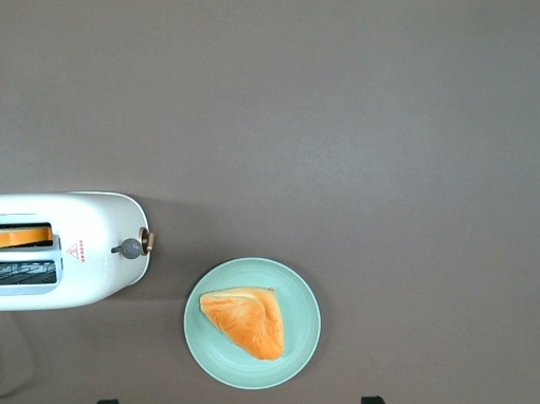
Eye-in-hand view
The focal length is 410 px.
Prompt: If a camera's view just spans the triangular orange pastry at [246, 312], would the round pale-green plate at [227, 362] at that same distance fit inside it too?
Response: no

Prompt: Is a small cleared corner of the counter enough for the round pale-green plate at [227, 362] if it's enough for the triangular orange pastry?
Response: no

